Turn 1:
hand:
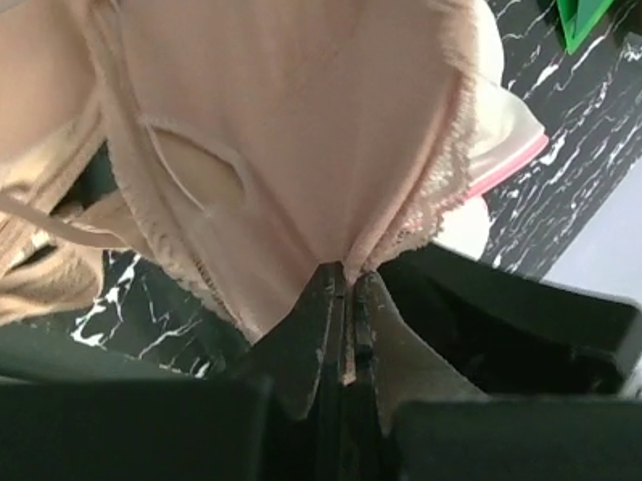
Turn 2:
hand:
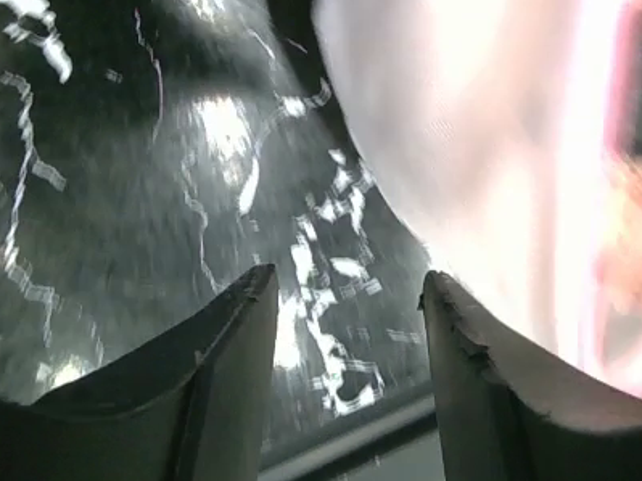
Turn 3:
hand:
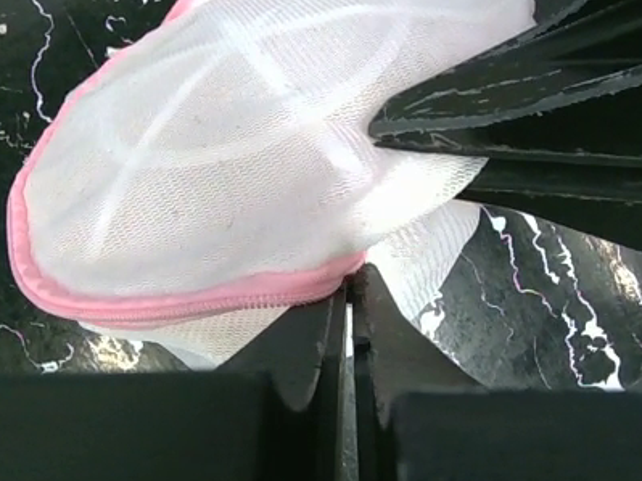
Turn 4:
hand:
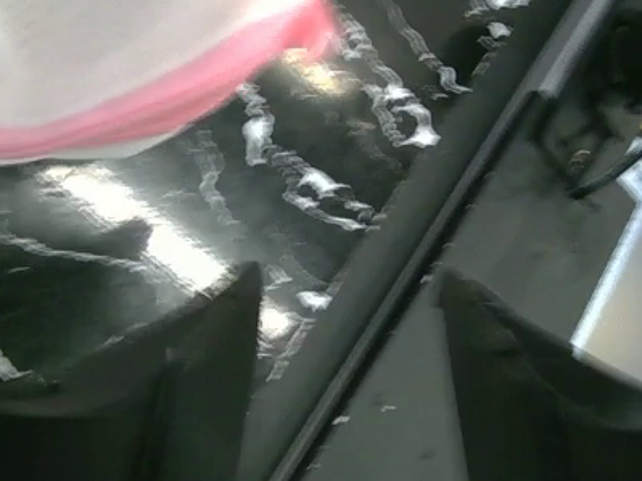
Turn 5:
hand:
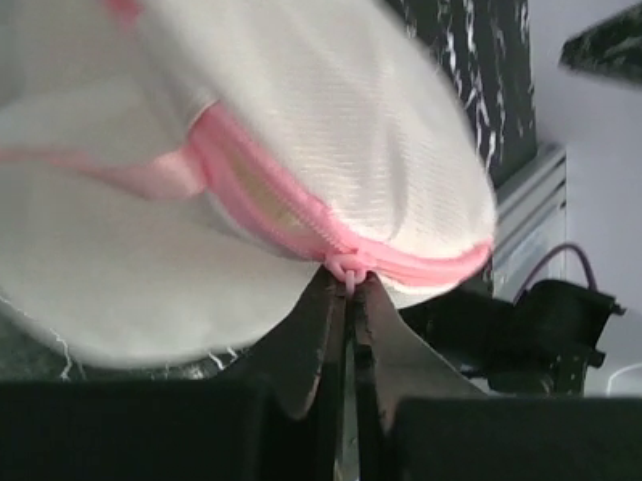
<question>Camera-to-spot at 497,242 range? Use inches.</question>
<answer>25.0in, roughly.</answer>
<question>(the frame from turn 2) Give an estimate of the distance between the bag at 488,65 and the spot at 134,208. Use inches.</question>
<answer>About 4.5in.</answer>
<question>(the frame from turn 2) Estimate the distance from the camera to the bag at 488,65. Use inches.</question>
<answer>Roughly 5.8in.</answer>
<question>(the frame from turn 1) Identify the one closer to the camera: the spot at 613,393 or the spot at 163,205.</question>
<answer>Looks like the spot at 613,393.</answer>
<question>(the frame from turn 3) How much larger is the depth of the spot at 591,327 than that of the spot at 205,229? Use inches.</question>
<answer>It's 6.3in deeper.</answer>
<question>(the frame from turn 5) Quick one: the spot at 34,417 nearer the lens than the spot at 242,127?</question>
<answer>yep</answer>
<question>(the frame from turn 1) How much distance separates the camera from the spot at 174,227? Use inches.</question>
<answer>Roughly 7.2in.</answer>
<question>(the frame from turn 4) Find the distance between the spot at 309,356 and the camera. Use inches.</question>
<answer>12.2in, roughly.</answer>
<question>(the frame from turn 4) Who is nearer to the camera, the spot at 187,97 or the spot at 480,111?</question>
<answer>The closer one is the spot at 187,97.</answer>
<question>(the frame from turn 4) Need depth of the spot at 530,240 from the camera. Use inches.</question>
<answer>That's 14.6in.</answer>
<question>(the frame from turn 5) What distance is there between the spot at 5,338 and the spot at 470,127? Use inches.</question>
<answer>That's roughly 16.2in.</answer>
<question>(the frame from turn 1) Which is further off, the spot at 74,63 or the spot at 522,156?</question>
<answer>I'd go with the spot at 522,156.</answer>
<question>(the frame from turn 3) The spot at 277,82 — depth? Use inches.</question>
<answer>Depth: 5.4in.</answer>
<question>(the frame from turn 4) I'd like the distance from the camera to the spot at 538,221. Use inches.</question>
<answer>Looks like 14.6in.</answer>
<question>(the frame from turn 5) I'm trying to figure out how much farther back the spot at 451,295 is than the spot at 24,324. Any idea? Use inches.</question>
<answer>9.6in more distance.</answer>
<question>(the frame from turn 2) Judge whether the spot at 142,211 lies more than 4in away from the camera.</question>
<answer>yep</answer>
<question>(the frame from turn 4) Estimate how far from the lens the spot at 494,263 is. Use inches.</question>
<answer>14.1in from the camera.</answer>
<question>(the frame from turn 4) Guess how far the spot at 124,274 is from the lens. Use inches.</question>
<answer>Around 10.4in.</answer>
